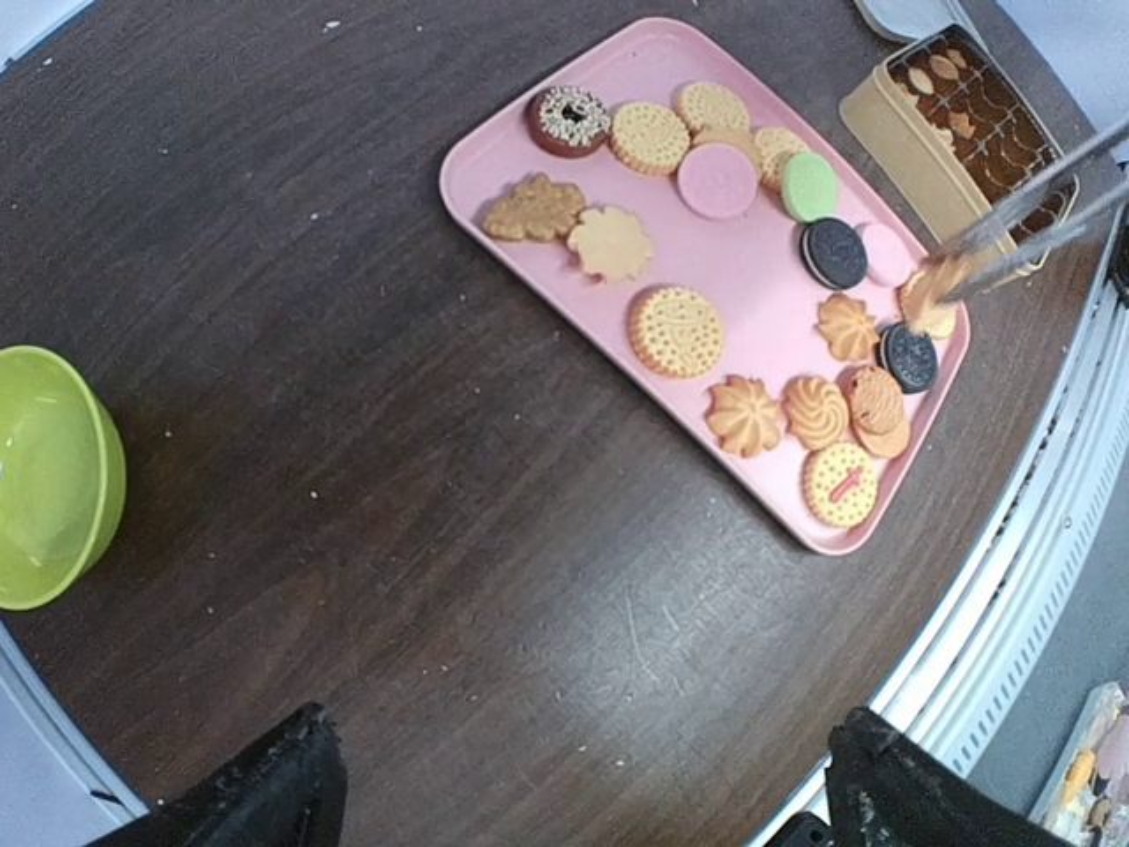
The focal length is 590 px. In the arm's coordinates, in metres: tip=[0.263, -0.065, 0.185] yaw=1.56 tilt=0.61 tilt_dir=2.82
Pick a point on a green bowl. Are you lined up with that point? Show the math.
Green bowl: at (60, 445)
Going straight down, the gripper lands at: (504, 612)
Gap right in the image: about -0.228 m
Gap up in the image: about 0.068 m
Image right, in the arm's axes = (cos(yaw), sin(yaw)) = (cos(1.56), sin(1.56)) = (0.011, 1.000)
Image up, in the arm's axes = (-sin(yaw), cos(yaw)) = (-1.000, 0.011)
Move = gap right * image right + gap up * image up = -0.228 * (0.011, 1.000) + 0.068 * (-1.000, 0.011) = (-0.071, -0.227) m
Goal = tip + move = (0.263, -0.065) + (-0.071, -0.227) = (0.192, -0.292) m
Distance to move = sqrt((-0.071)^2 + (-0.227)^2) = 0.238 m
Lined up (within 0.02 m)? 0.238 >= 0.02, so no
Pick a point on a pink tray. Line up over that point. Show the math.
Pink tray: at (743, 260)
Going straight down, the gripper lands at: (504, 612)
Gap right in the image: about 0.128 m
Gap up in the image: about 0.188 m
Image right, in the arm's axes = (cos(yaw), sin(yaw)) = (cos(1.56), sin(1.56)) = (0.011, 1.000)
Image up, in the arm's axes = (-sin(yaw), cos(yaw)) = (-1.000, 0.011)
Move = gap right * image right + gap up * image up = 0.128 * (0.011, 1.000) + 0.188 * (-1.000, 0.011) = (-0.187, 0.130) m
Goal = tip + move = (0.263, -0.065) + (-0.187, 0.130) = (0.076, 0.065) m
Distance to move = sqrt((-0.187)^2 + 0.130^2) = 0.228 m
Lined up to begin with (within 0.02 m)? 0.228 >= 0.02, so no
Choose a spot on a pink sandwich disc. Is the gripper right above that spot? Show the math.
Pink sandwich disc: at (718, 180)
Going straight down, the gripper lands at: (504, 612)
Gap right in the image: about 0.110 m
Gap up in the image: about 0.229 m
Image right, in the arm's axes = (cos(yaw), sin(yaw)) = (cos(1.56), sin(1.56)) = (0.011, 1.000)
Image up, in the arm's axes = (-sin(yaw), cos(yaw)) = (-1.000, 0.011)
Move = gap right * image right + gap up * image up = 0.110 * (0.011, 1.000) + 0.229 * (-1.000, 0.011) = (-0.228, 0.113) m
Goal = tip + move = (0.263, -0.065) + (-0.228, 0.113) = (0.035, 0.048) m
Distance to move = sqrt((-0.228)^2 + 0.113^2) = 0.254 m
Lined up (within 0.02 m)? 0.254 >= 0.02, so no
